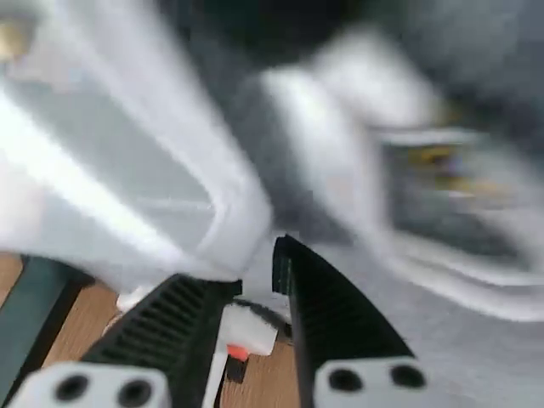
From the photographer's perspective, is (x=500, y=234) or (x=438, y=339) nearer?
(x=500, y=234)

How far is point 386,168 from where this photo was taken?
0.082 metres

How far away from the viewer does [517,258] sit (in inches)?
3.79

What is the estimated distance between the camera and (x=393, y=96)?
6.5 centimetres

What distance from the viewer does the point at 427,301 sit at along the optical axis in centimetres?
13.9

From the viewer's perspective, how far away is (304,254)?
0.391ft

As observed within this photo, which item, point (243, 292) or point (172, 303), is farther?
point (243, 292)

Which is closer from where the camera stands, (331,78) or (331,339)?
(331,78)

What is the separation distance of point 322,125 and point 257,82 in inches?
0.61

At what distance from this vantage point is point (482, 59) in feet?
0.181

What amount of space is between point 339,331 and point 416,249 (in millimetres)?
36

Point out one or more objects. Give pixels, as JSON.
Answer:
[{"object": "pouch", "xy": [128, 169]}]

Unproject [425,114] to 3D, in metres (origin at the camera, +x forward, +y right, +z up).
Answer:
(0.066, 0.027, 0.014)

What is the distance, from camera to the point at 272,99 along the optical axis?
0.075 metres

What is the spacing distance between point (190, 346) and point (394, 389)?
4.3 centimetres

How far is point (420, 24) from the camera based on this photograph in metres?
0.054

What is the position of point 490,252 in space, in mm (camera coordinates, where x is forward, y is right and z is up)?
(98, 56, -14)

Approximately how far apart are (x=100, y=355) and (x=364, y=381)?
0.053m
